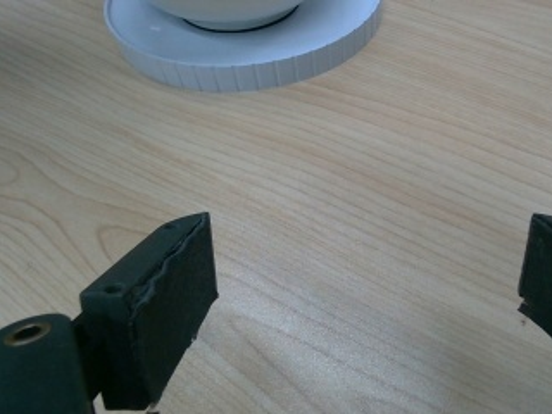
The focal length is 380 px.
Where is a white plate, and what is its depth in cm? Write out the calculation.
Position in the image: (252, 52)
Endpoints: (119, 45), (364, 45)
Apparent size = 364 - 119 = 245 px
Actual size ~ 13.3 cm
Distance from the camera = focal length * actual size / apparent size = 380 * 13.3 / 245 = 20.6 cm
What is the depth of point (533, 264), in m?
0.09
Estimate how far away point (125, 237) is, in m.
0.14
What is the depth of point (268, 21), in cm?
20.3
